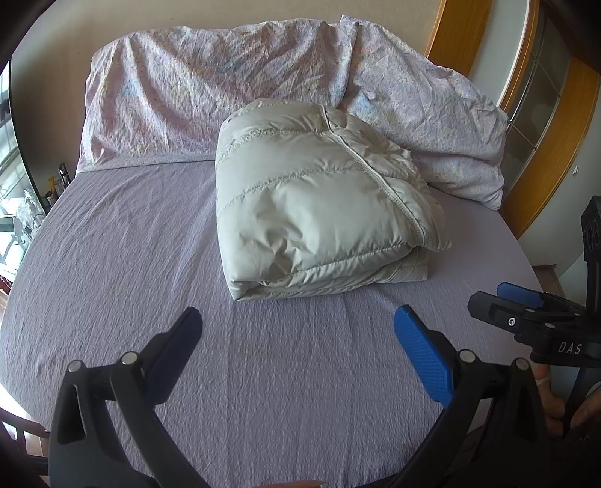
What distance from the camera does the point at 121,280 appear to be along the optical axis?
215 millimetres

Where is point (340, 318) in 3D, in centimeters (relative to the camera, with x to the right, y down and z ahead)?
(4.6, 8.2, 24.7)

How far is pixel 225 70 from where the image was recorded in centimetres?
31.1

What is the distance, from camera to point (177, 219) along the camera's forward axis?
0.291 m

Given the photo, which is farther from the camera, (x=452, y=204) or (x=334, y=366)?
(x=452, y=204)

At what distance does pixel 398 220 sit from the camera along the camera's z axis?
0.219 m

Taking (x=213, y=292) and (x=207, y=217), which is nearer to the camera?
(x=213, y=292)

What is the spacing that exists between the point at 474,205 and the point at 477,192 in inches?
1.56

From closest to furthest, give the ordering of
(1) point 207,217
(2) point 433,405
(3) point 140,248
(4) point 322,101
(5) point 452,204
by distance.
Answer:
(2) point 433,405 → (3) point 140,248 → (1) point 207,217 → (4) point 322,101 → (5) point 452,204

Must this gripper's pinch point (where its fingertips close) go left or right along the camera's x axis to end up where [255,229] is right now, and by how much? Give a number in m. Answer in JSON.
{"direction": "left", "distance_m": 0.040}

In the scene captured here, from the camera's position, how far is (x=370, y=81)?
38.2 cm

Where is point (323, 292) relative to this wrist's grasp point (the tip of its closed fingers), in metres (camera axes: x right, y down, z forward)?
(0.027, 0.018, 0.122)

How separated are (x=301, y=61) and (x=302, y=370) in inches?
19.22

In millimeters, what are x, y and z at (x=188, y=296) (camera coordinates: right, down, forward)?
(-121, 57, 228)

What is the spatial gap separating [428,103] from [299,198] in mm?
420

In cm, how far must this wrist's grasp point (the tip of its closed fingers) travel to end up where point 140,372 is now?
9.3

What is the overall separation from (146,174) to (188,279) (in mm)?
247

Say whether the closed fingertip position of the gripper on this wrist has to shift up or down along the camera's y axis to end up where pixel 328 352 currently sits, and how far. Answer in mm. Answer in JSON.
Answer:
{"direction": "down", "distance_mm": 77}

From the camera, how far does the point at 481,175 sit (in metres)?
0.479

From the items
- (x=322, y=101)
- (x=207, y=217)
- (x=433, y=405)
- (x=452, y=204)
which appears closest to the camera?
(x=433, y=405)

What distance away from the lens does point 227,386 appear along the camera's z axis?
0.588 ft

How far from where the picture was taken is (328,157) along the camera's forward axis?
246 millimetres

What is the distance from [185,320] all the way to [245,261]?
12.2cm

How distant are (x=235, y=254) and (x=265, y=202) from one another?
0.058 meters

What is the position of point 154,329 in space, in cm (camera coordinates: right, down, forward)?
(-15.2, 8.9, 19.6)

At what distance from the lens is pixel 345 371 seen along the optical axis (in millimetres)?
208

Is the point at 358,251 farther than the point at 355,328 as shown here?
No
